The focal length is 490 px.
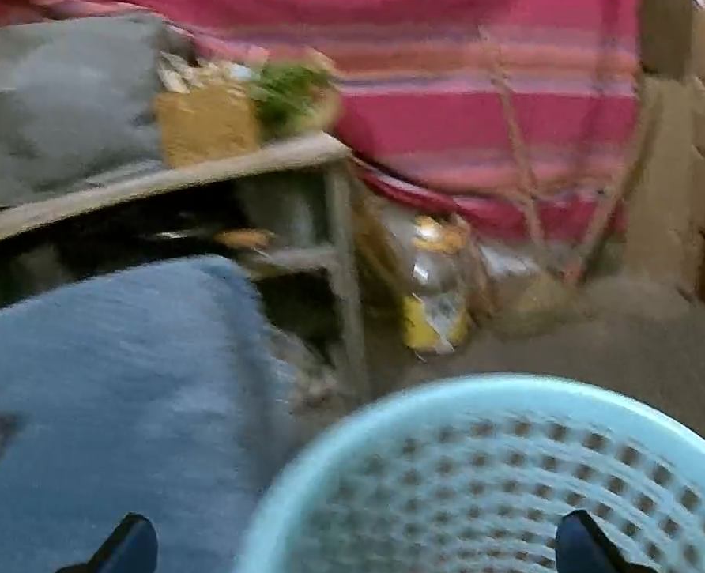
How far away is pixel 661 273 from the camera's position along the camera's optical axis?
141.8 centimetres

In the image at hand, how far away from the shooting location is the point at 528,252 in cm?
135.9

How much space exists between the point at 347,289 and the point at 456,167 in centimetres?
57.3

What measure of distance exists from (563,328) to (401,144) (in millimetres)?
646

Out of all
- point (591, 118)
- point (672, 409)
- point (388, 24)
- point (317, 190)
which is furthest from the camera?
point (591, 118)

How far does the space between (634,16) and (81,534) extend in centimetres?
165.4

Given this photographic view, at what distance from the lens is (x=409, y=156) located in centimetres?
122.4

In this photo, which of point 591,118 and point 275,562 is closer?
point 275,562

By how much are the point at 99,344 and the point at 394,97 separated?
101.5 centimetres

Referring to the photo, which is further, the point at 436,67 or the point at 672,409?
the point at 436,67

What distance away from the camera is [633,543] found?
23.7 cm

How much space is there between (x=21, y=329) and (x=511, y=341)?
3.572 feet

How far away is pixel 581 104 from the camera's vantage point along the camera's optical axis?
1.24 metres

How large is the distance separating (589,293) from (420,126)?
72.1 centimetres

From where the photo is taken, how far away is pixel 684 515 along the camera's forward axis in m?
0.20

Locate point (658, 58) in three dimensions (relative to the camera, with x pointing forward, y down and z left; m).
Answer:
(1.184, -0.764, -0.934)

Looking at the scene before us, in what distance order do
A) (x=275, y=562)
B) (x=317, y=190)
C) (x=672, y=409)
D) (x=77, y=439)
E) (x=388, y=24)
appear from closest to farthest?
(x=275, y=562), (x=77, y=439), (x=317, y=190), (x=672, y=409), (x=388, y=24)

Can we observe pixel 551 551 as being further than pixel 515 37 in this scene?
No

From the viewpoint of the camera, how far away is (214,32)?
38.55 inches

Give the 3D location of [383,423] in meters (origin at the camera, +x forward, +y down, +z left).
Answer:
(0.242, 0.070, -0.016)

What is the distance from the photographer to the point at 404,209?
1265mm

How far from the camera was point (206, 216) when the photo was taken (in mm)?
854

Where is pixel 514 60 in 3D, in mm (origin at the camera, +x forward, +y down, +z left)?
(1175, -630, -427)
